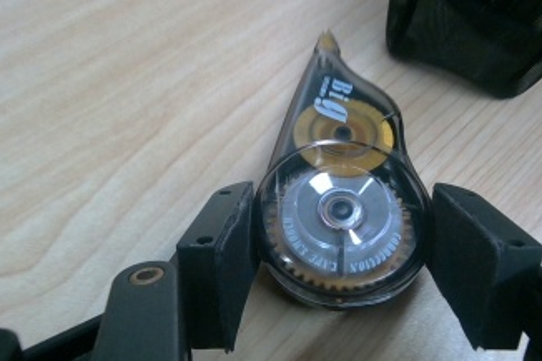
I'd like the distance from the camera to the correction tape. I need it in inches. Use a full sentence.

Looking through the camera, the correction tape is about 3.5 inches away.

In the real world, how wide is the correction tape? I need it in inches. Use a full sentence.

Width-wise, the correction tape comes in at 1.7 inches.

